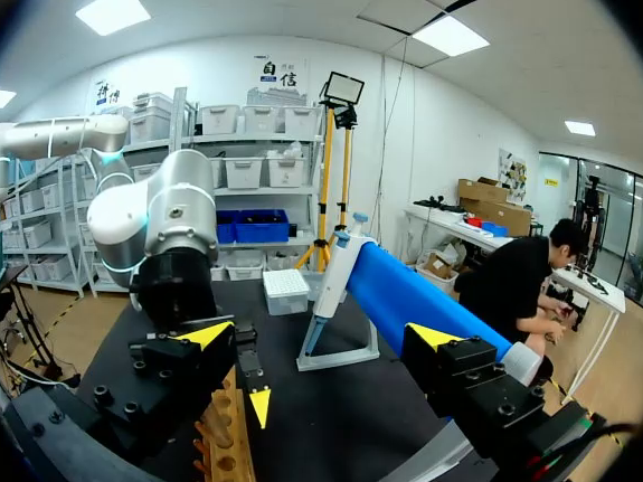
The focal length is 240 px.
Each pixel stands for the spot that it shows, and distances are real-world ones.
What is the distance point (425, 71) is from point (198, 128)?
2.81 meters

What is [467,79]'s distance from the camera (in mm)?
2154

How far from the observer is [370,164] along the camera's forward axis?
2.47 meters

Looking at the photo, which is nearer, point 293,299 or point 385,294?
point 385,294

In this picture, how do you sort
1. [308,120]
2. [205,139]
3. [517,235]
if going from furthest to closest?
1. [517,235]
2. [308,120]
3. [205,139]

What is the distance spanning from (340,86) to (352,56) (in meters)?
1.19

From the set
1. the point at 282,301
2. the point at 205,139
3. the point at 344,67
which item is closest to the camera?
the point at 282,301

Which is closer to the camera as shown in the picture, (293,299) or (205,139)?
(293,299)

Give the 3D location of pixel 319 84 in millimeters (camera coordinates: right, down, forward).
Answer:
(-23, -1631, 2069)

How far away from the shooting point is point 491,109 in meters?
2.70

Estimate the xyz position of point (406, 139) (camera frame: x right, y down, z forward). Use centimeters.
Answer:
(101.4, -121.8, 250.6)

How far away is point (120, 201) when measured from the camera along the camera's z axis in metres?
0.23

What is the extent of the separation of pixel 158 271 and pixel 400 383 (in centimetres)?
41.9

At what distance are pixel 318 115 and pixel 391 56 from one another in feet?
5.24

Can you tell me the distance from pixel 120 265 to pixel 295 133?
1.69 meters

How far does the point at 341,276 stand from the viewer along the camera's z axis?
0.29 meters

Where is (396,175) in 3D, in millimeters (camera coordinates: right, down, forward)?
(878, -776, 2601)

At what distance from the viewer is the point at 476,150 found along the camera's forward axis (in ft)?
9.27

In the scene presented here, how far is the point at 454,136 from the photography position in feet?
8.74

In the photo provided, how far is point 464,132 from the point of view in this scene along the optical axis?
8.826ft

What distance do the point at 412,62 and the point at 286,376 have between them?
10.808 feet

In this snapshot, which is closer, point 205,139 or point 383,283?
point 383,283

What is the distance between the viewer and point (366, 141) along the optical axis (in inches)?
93.77
